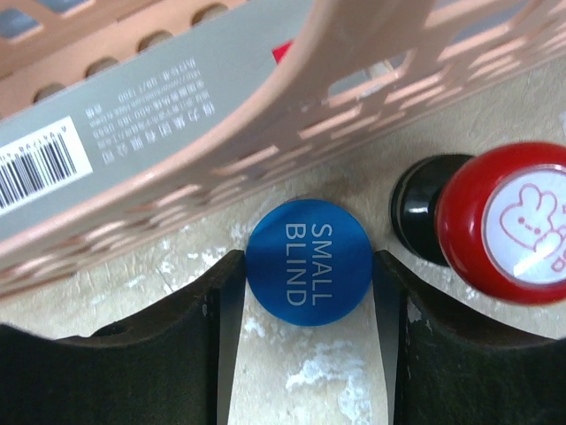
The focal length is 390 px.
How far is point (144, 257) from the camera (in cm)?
15.7
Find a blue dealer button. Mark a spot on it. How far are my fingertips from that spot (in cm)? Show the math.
Where the fingertips would meet: pixel (309, 258), depth ~ 15.0 cm
Blue dealer button: pixel (308, 247), depth ~ 14.0 cm
Ahead = object depth - fingertip depth = 14.0 - 15.0 = -1.0 cm
Right of the fingertips ~ -0.1 cm
Down from the fingertips ~ -0.5 cm
Total distance = sqrt(ahead**2 + right**2 + down**2) = sqrt((-1.0)**2 + (-0.1)**2 + (-0.5)**2) = 1.1 cm
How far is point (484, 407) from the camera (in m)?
0.057
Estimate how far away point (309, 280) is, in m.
0.138
